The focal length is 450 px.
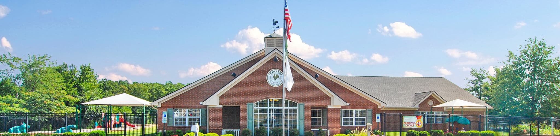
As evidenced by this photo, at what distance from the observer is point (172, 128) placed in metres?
25.4

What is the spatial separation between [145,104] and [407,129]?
60.1 feet

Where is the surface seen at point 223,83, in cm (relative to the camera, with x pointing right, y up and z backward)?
(-341, -95, -2703)

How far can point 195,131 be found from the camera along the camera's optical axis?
1756 cm

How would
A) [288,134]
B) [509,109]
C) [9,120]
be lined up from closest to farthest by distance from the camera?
[288,134] < [9,120] < [509,109]

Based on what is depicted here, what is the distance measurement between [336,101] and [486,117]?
1191 centimetres

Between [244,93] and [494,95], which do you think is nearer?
[244,93]

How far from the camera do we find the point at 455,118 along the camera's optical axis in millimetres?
29344

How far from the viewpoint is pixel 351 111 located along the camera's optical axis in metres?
27.2

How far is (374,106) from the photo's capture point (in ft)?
89.1

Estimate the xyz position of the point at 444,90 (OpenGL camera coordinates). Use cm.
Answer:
(1347, -182, -3691)

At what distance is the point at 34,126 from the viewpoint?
108ft

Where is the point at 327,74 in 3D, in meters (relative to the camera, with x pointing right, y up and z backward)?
(3.01, -0.39, -28.17)

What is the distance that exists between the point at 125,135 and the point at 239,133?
20.3 ft

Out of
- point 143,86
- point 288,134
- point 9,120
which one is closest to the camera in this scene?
point 288,134

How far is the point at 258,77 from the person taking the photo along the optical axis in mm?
23938

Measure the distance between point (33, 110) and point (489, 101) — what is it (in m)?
39.0

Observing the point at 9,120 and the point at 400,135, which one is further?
the point at 9,120

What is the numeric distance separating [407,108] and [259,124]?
1341cm

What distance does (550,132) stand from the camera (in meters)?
28.7

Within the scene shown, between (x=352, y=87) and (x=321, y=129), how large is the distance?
14.8ft

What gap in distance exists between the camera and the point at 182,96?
25.8 m

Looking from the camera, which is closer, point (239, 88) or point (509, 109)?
point (239, 88)
